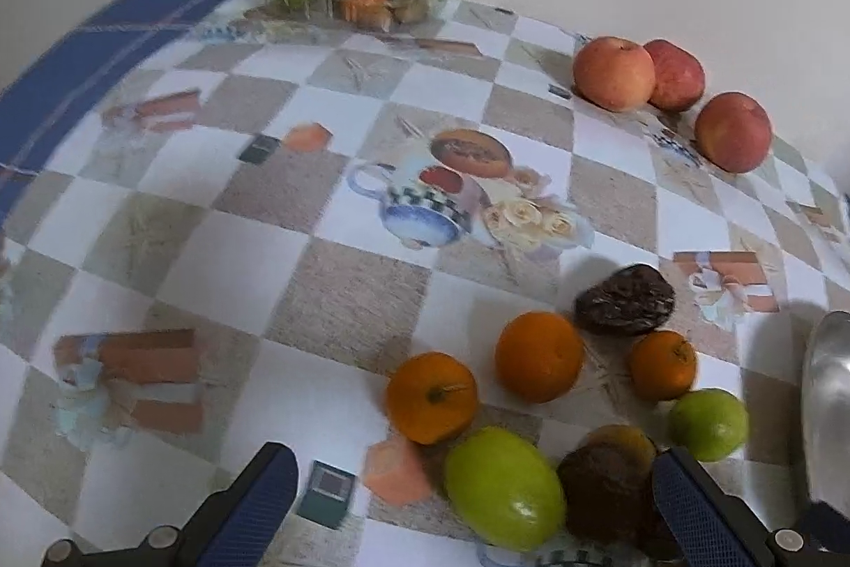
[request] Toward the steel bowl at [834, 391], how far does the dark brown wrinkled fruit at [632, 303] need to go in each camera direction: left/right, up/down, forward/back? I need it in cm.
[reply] Right 21.1 cm, down 6.6 cm, forward 4.5 cm
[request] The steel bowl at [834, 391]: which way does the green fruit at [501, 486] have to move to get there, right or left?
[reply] Right
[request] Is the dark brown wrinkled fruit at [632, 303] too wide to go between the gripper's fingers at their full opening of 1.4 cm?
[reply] Yes
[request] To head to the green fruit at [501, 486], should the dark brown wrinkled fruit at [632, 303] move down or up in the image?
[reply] Down
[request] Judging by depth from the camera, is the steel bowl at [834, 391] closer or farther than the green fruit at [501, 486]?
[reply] Farther
